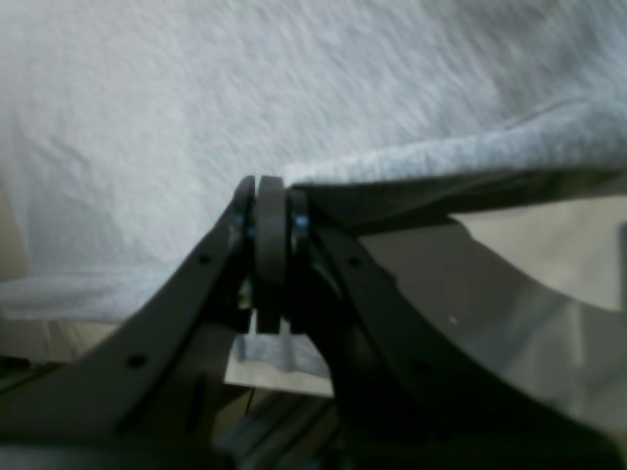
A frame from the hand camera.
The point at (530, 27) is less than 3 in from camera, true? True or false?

False

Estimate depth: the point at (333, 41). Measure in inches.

6.4

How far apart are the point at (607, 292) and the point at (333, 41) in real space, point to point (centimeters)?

14.1

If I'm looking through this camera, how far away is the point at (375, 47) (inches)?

6.0

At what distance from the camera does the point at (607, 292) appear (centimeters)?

12.5

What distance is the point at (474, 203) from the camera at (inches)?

5.3

